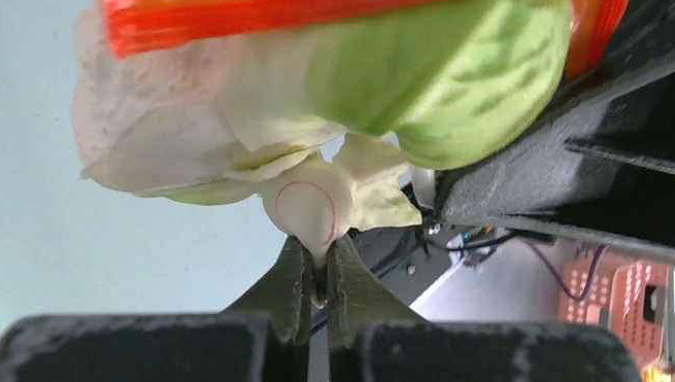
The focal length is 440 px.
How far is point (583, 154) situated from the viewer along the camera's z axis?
0.115 m

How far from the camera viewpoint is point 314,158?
0.128m

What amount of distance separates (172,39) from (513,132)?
0.222ft

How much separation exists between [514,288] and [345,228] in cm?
61.9

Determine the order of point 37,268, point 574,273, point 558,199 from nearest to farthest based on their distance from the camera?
point 558,199 → point 37,268 → point 574,273

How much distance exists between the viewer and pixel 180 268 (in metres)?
0.342

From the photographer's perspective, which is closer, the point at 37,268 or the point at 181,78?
the point at 181,78

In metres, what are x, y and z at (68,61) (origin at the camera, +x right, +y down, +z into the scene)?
(-0.173, -0.084, 0.278)

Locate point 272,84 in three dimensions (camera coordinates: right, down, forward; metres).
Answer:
(-0.013, -0.021, 0.087)

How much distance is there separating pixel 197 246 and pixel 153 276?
3.9 cm

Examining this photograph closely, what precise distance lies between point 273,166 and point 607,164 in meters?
0.091

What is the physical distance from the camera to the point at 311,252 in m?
0.117

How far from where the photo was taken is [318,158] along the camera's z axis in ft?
0.422

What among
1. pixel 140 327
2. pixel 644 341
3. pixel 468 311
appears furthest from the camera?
pixel 644 341

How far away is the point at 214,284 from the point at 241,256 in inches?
1.23

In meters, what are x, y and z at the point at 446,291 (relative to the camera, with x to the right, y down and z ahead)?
(0.137, 0.127, 0.562)

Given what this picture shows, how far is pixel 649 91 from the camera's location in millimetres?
112

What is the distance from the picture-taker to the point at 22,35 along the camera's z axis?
26.1cm

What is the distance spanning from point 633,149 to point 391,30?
8.6 centimetres

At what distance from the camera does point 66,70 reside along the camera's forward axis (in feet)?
0.912

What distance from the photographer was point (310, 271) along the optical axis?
4.05 inches

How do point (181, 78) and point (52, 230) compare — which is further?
point (52, 230)

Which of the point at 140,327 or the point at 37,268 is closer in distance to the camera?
the point at 140,327
